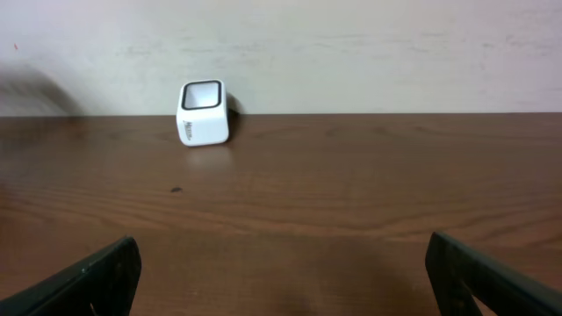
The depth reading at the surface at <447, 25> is 0.49 m.
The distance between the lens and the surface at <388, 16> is 0.49 m.
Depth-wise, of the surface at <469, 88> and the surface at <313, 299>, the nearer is the surface at <313, 299>.
